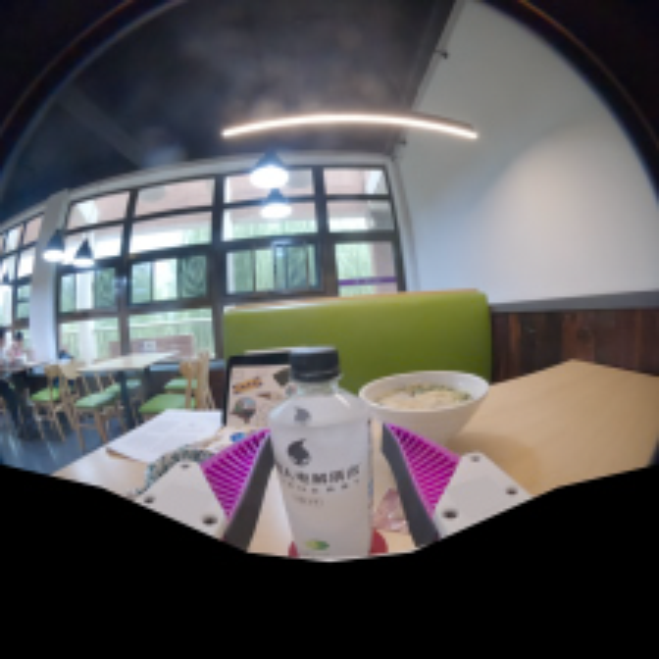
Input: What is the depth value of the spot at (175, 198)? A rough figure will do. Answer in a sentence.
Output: The photo places the spot at (175, 198) at a depth of 2.6 meters.
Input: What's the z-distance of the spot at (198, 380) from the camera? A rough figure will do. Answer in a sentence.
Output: From the lens, the spot at (198, 380) is about 1.8 meters away.
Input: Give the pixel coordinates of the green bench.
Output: (354, 330)
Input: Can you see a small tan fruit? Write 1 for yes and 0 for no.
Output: 0
